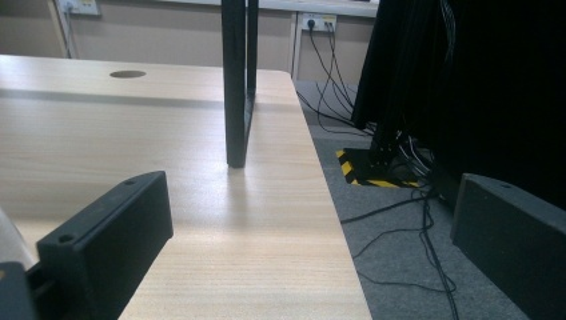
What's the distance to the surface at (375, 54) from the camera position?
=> 122.6 centimetres
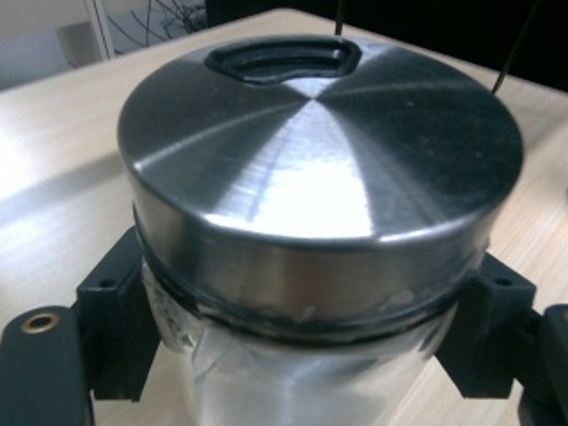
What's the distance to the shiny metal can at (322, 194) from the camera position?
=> 5.4 centimetres
